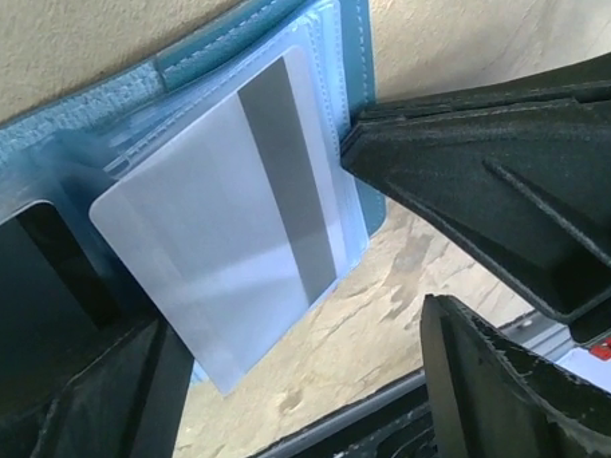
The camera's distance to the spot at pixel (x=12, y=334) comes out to 11.3 centimetres.
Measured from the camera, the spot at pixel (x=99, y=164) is 10.4 centimetres away.
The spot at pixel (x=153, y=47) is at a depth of 11.1 centimetres.
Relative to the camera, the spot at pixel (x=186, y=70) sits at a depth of 11.4 centimetres.
